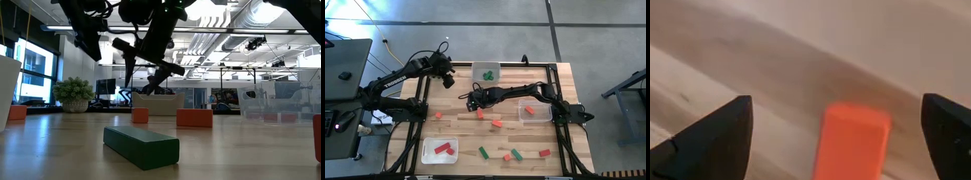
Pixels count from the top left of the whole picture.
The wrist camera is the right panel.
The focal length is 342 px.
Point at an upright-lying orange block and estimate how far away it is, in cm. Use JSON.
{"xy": [846, 165], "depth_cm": 15.0}
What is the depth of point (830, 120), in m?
0.15
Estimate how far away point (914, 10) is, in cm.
16.9
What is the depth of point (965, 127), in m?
0.08
